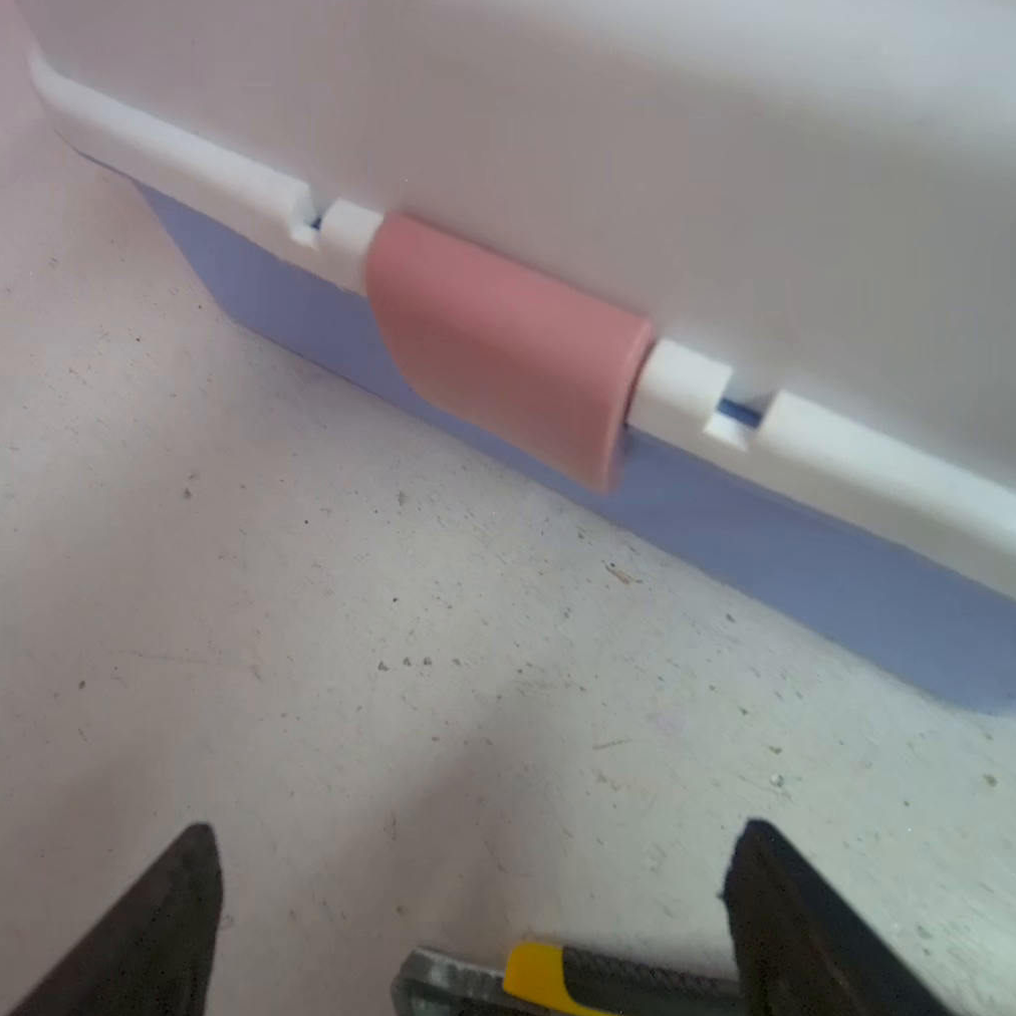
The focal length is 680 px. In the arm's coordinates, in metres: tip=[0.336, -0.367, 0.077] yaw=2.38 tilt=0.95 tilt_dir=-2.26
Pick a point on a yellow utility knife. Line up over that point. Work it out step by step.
Yellow utility knife: at (584, 998)
Going straight down, the gripper lands at: (491, 871)
Error right in the picture ≈ 0.018 m
Error up in the picture ≈ -0.020 m
Picture right, in the arm's axes = (cos(yaw), sin(yaw)) = (cos(2.38), sin(2.38)) = (-0.724, 0.690)
Picture up, in the arm's axes = (-sin(yaw), cos(yaw)) = (-0.690, -0.724)
Move = error right × picture right + error up × picture up = 0.018 × (-0.724, 0.690) + (-0.020) × (-0.690, -0.724) = (0.001, 0.027) m
Target = tip + move = (0.336, -0.367) + (0.001, 0.027) = (0.337, -0.340) m
Length of the move = √(0.001² + 0.027²) = 0.027 m
Lined up before the move (within 0.02 m)? 0.027 ≥ 0.02, so no
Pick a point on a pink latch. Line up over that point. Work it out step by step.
Pink latch: at (501, 342)
Going straight down, the gripper lands at: (491, 871)
Error right in the picture ≈ 0.009 m
Error up in the picture ≈ 0.064 m
Picture right, in the arm's axes = (cos(yaw), sin(yaw)) = (cos(2.38), sin(2.38)) = (-0.724, 0.690)
Picture up, in the arm's axes = (-sin(yaw), cos(yaw)) = (-0.690, -0.724)
Move = error right × picture right + error up × picture up = 0.009 × (-0.724, 0.690) + 0.064 × (-0.690, -0.724) = (-0.051, -0.040) m
Target = tip + move = (0.336, -0.367) + (-0.051, -0.040) = (0.285, -0.407) m
Length of the move = √((-0.051)² + (-0.040)²) = 0.065 m
Lined up before the move (within 0.02 m)? 0.065 ≥ 0.02, so no
